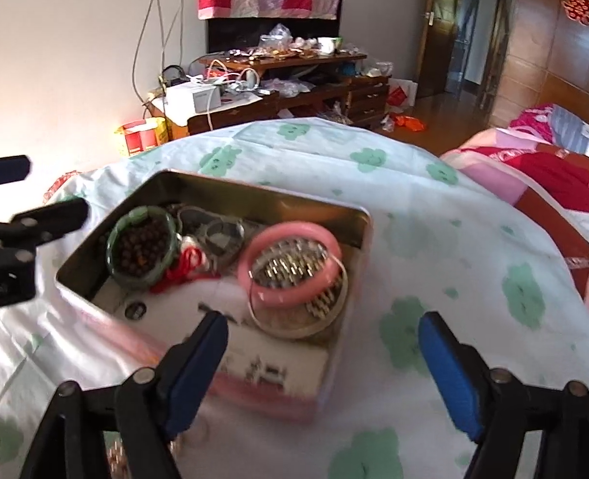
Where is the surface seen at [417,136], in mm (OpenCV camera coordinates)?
(900, -767, 1967)

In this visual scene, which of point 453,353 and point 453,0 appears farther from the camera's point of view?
point 453,0

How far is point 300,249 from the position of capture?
0.755 ft

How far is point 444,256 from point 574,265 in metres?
0.271

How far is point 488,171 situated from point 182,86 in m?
1.127

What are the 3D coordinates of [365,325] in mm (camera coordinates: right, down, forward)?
(48, 59, 194)

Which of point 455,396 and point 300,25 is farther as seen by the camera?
point 300,25

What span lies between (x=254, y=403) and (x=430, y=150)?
6.713 ft

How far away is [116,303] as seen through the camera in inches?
7.86

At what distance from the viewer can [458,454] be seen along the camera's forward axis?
119 mm

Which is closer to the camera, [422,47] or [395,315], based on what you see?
[395,315]

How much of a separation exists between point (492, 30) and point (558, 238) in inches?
184.85

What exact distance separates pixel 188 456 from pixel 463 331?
200mm

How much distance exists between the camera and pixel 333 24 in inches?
59.18

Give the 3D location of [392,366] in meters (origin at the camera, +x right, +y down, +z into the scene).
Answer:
(0.061, 0.081, 0.170)

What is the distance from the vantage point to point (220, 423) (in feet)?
0.474

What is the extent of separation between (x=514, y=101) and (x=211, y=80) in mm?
2614

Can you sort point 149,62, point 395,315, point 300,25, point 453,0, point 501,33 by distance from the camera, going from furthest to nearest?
point 501,33, point 453,0, point 300,25, point 149,62, point 395,315

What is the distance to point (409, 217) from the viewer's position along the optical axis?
10.94 inches

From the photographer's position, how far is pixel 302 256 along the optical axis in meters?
0.223

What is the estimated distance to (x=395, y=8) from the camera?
1.854 metres

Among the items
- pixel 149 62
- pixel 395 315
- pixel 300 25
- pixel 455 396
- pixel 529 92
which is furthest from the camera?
pixel 529 92

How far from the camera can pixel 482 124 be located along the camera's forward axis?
99.42 inches
